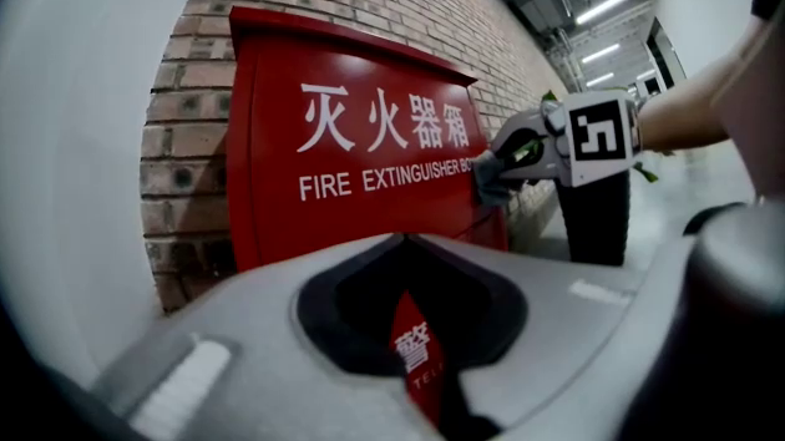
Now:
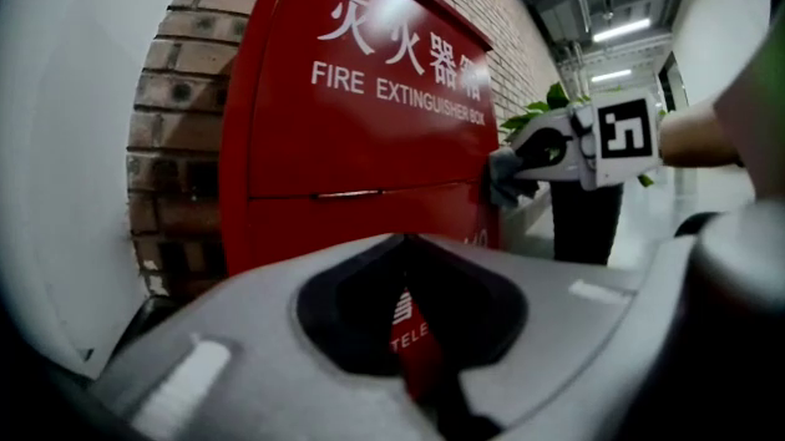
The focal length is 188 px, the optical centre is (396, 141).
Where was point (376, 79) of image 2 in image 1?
[362, 172]
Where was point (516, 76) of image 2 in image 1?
[507, 80]
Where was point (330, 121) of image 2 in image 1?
[326, 228]
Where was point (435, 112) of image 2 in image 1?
[425, 180]
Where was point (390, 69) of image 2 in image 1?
[373, 156]
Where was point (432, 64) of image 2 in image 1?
[415, 130]
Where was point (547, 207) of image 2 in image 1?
[557, 207]
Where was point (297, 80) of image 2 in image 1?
[288, 198]
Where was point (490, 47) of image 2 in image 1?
[473, 76]
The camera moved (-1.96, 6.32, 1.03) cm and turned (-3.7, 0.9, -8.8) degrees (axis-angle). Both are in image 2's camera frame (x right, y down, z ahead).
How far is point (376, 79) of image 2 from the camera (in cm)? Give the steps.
Match in image 1: (362, 172)
Lens distortion: small
Without the rotation = (362, 172) rotated by (3.7, -0.9, 8.8) degrees = (356, 154)
Disparity in y = 154 - 79 = 75 px
Pixels from centre = 154 - 141 = 13 px
Depth = (focal length * move down - pixels from centre * move ahead) / disparity = (188 * 6.32 - 13 * 1.03) / 75 = (1188.16 - 13.39) / 75 = 1174.77 / 75 = 15.7 cm
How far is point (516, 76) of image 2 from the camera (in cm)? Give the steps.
Match in image 1: (507, 80)
Lens distortion: too large to triangulate
Depth by eye ~ 100.5 cm
